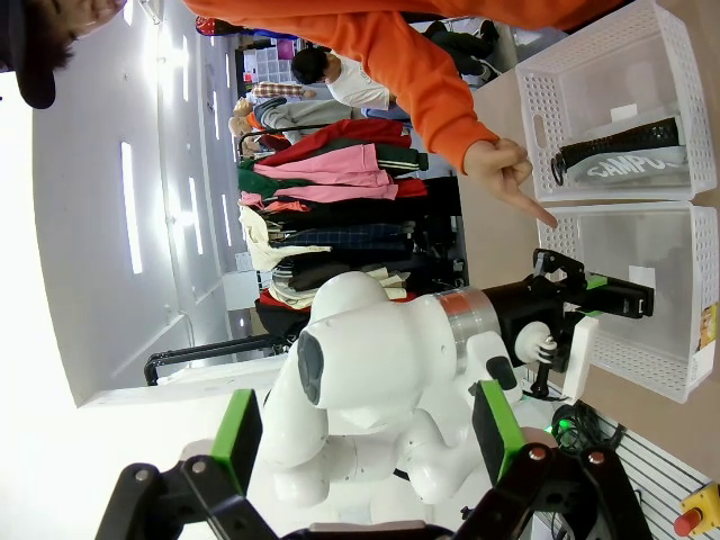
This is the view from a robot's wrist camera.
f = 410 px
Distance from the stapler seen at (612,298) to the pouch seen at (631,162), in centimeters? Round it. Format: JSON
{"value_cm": 16}

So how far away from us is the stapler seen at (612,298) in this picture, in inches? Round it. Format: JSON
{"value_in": 16}

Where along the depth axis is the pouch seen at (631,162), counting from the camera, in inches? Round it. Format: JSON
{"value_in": 15}

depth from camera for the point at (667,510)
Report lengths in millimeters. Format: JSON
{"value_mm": 509}

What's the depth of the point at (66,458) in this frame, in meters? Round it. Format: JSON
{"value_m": 1.26}

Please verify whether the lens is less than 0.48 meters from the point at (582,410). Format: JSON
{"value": false}

